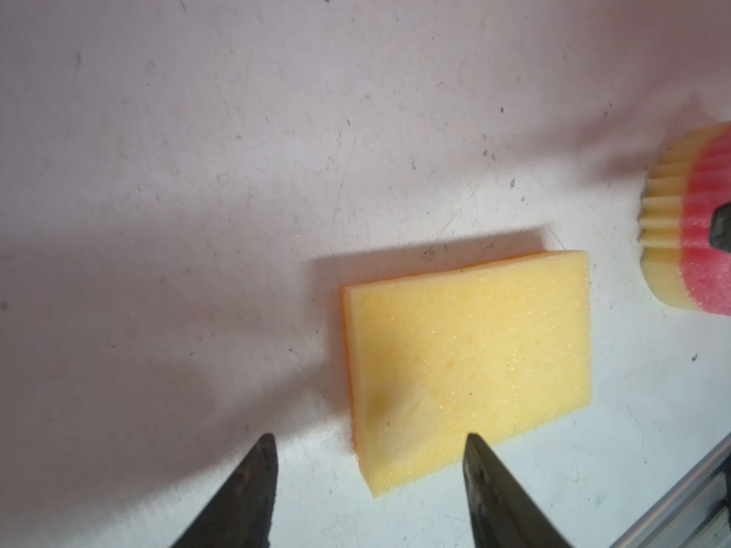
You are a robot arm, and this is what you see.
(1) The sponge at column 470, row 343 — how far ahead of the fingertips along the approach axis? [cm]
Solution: 4
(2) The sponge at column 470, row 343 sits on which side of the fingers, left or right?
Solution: right
